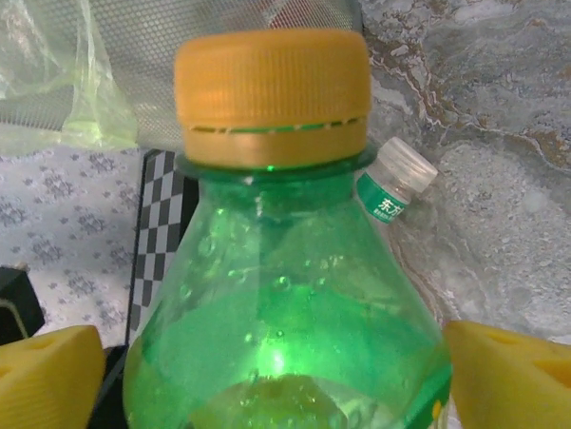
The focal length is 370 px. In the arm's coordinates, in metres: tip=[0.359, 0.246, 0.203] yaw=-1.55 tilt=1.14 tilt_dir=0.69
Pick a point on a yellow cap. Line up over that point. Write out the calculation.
Yellow cap: pixel (278, 98)
Where the gripper would land: (272, 341)
Gap right in the picture: about 0.034 m
Gap up in the picture: about 0.044 m
Picture right, in the arm's axes = (cos(yaw), sin(yaw)) = (cos(-1.55), sin(-1.55)) = (0.021, -1.000)
Picture up, in the arm's axes = (-sin(yaw), cos(yaw)) = (1.000, 0.021)
Move = gap right * picture right + gap up * picture up = 0.034 * (0.021, -1.000) + 0.044 * (1.000, 0.021) = (0.045, -0.033) m
Target = tip + move = (0.359, 0.246) + (0.045, -0.033) = (0.404, 0.213) m
Length of the move = sqrt(0.045^2 + (-0.033)^2) = 0.056 m
Lined up already (within 0.02 m)? 0.056 >= 0.02, so no
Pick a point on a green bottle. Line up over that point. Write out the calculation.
Green bottle: pixel (289, 321)
Where the gripper would land: (272, 341)
Gap right in the picture: about 0.018 m
Gap up in the picture: about 0.005 m
Picture right, in the arm's axes = (cos(yaw), sin(yaw)) = (cos(-1.55), sin(-1.55)) = (0.021, -1.000)
Picture up, in the arm's axes = (-sin(yaw), cos(yaw)) = (1.000, 0.021)
Move = gap right * picture right + gap up * picture up = 0.018 * (0.021, -1.000) + 0.005 * (1.000, 0.021) = (0.005, -0.018) m
Target = tip + move = (0.359, 0.246) + (0.005, -0.018) = (0.364, 0.228) m
Length of the move = sqrt(0.005^2 + (-0.018)^2) = 0.019 m
Lined up already (within 0.02 m)? 0.019 < 0.02, so yes
